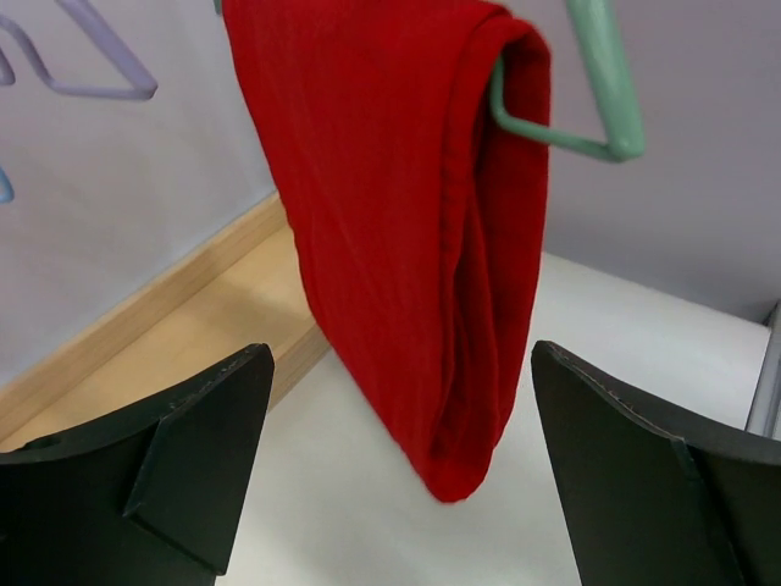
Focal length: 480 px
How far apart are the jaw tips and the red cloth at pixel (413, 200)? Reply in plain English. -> Distance is 6.5 cm.
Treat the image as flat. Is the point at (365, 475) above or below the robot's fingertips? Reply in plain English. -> In the image, the point at (365, 475) is below the robot's fingertips.
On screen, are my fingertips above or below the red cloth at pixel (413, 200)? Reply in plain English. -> In the camera image, the fingertips are below the red cloth at pixel (413, 200).
